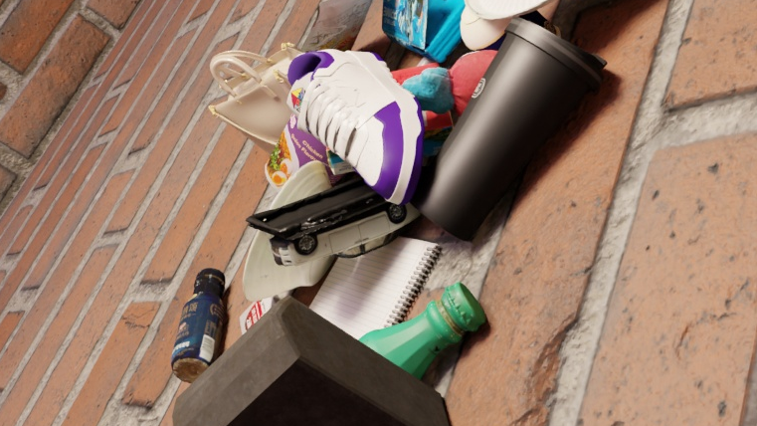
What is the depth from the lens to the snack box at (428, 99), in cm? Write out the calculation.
Edge pixels: (339, 176), (448, 70)
Physical size parallel to the image plane ≈ 17.8 cm
Size in pixels = sqrt((448 - 339)^2 + (176 - 70)^2) = 152 px
Focal length ≈ 910 px
Depth = focal length * physical size / size in pixels = 910 * 17.8 / 152 = 106.6 cm
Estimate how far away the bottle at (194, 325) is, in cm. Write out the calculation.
Edge pixels: (214, 268), (186, 382)
Physical size parallel to the image plane ≈ 15.0 cm
Size in pixels = sqrt((214 - 186)^2 + (382 - 268)^2) = 117 px
Depth = focal length * physical size / size in pixels = 910 * 15.0 / 117 = 116.7 cm
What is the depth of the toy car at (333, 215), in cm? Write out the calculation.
Edge pixels: (274, 260), (417, 208)
Physical size parallel to the image plane ≈ 16.1 cm
Size in pixels = sqrt((417 - 274)^2 + (260 - 208)^2) = 152 px
Depth = focal length * physical size / size in pixels = 910 * 16.1 / 152 = 96.4 cm
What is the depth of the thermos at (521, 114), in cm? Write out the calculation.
Edge pixels: (564, 39), (452, 236)
Physical size parallel to the image plane ≈ 22.1 cm
Size in pixels = sqrt((564 - 452)^2 + (236 - 39)^2) = 227 px
Depth = focal length * physical size / size in pixels = 910 * 22.1 / 227 = 88.6 cm
